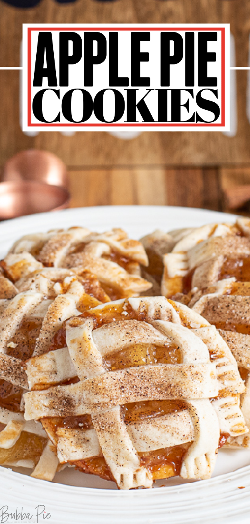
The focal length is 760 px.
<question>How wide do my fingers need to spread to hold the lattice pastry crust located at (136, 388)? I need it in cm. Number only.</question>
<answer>8</answer>
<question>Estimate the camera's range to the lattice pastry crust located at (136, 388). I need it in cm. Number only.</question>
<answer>26</answer>
